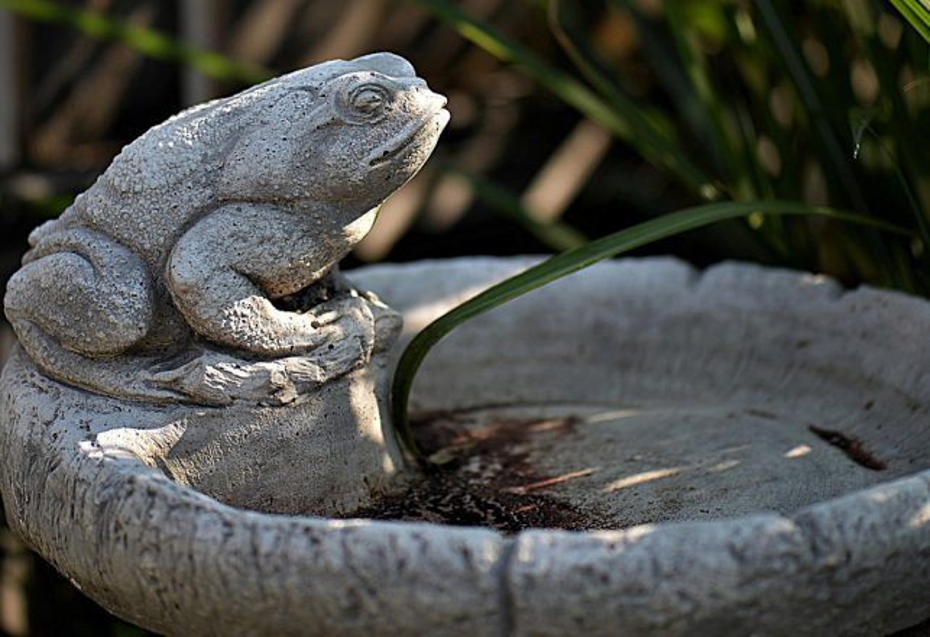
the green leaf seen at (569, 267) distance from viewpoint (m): 0.714
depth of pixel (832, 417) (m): 0.799
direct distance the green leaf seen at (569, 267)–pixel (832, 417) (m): 0.151
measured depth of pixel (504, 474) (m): 0.768
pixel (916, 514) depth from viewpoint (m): 0.613
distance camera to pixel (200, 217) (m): 0.700
